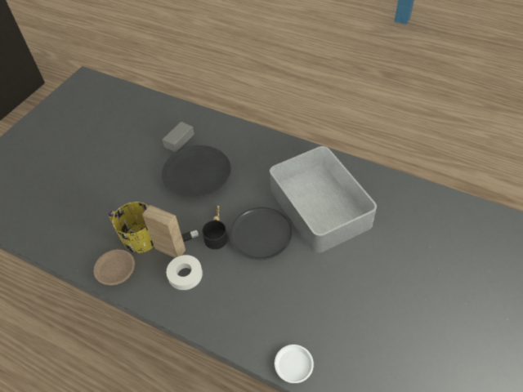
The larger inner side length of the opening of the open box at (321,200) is 207 mm.
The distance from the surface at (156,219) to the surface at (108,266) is 177 mm.
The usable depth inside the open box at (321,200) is 62 mm.
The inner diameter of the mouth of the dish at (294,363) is 64 mm.
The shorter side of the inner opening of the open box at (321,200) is 146 mm.
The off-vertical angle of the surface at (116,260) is 90 degrees.
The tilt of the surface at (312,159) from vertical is 0 degrees.
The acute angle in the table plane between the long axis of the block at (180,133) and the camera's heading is 36 degrees.
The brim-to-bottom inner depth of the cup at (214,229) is 31 mm.
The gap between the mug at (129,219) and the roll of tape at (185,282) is 66 mm.
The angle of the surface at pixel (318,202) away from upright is 90 degrees.
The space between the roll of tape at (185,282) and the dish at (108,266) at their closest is 71 mm.
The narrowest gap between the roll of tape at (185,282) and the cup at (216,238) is 43 mm.
